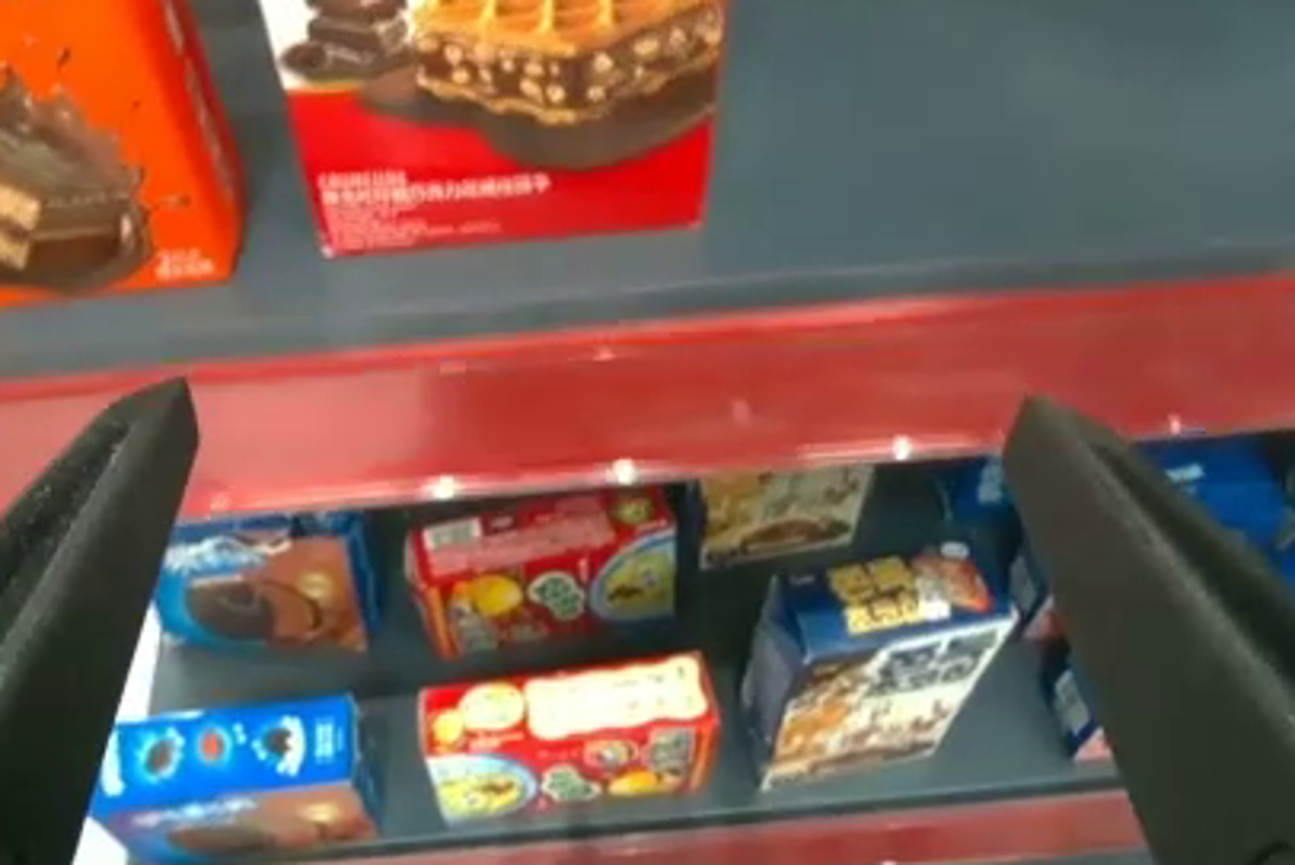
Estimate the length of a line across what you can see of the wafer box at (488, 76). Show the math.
Physical size ≈ 9.3 cm
Edge pixels: (279, 76), (716, 76)
Size in the image = 716 - 279 = 437 px
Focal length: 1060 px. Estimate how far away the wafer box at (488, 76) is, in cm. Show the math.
Depth = focal length · physical size / size in the image = 1060 · 9.3 / 437 = 22.6 cm
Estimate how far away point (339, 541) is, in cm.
56.7
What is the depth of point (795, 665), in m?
0.47
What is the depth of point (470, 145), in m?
0.23
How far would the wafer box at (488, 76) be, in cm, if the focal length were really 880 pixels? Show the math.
Depth = focal length · physical size / size in the image = 880 · 9.3 / 437 = 18.7 cm
